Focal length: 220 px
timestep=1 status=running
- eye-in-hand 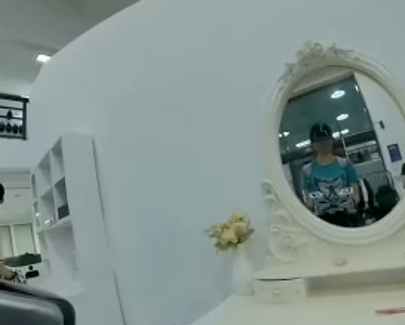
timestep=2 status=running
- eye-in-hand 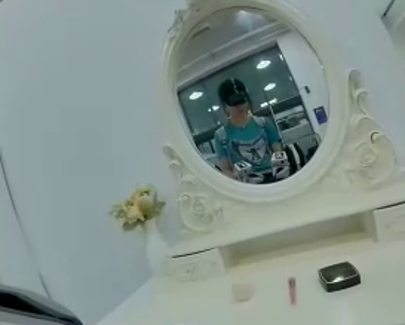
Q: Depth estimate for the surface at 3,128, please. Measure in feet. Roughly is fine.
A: about 4 feet
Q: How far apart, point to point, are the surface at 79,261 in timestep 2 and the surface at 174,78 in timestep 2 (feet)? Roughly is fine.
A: about 3 feet
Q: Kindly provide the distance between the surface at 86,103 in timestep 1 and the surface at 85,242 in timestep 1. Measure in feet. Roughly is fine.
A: about 4 feet
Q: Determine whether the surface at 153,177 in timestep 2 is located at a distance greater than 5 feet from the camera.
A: no
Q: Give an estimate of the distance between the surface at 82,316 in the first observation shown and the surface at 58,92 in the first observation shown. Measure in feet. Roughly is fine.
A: about 8 feet
